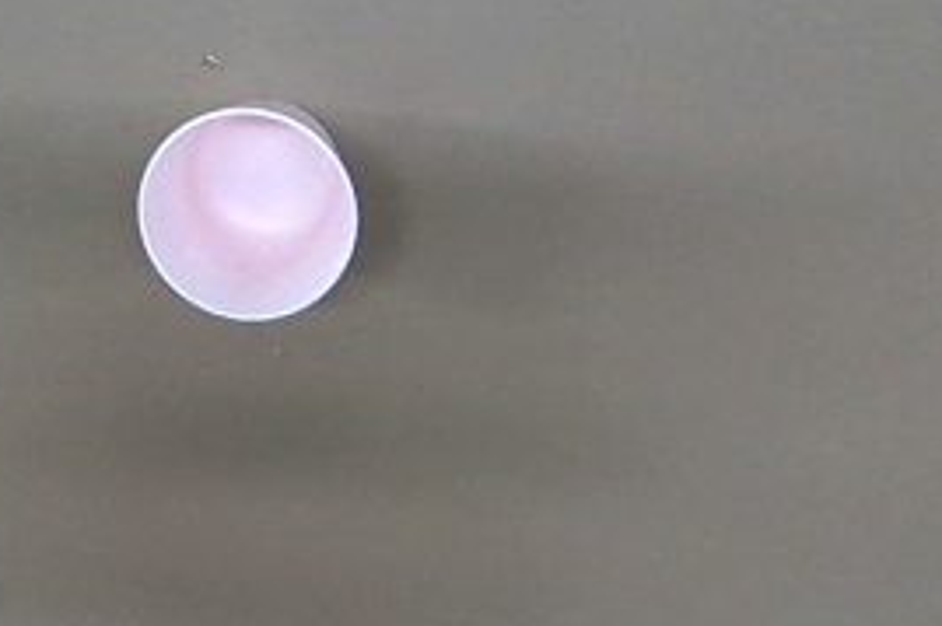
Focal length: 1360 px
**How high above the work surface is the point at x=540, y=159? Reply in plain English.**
Its height is 0.000 metres.

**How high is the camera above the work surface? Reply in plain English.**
The camera is at 0.546 metres.

